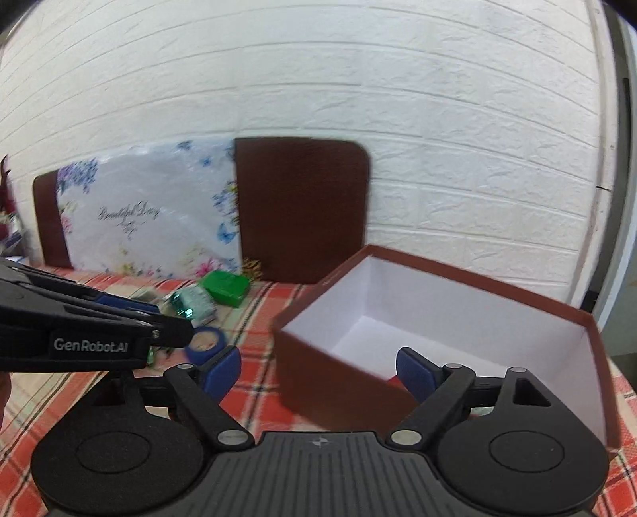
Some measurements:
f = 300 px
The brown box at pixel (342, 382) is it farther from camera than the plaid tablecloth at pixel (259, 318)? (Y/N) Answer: N
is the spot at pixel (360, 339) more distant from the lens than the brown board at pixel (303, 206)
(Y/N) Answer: N
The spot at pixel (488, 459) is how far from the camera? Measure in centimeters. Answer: 4.4
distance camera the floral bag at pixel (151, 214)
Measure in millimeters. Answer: 453
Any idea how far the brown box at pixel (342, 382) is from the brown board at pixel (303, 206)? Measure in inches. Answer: 12.0
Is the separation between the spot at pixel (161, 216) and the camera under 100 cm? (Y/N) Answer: Y
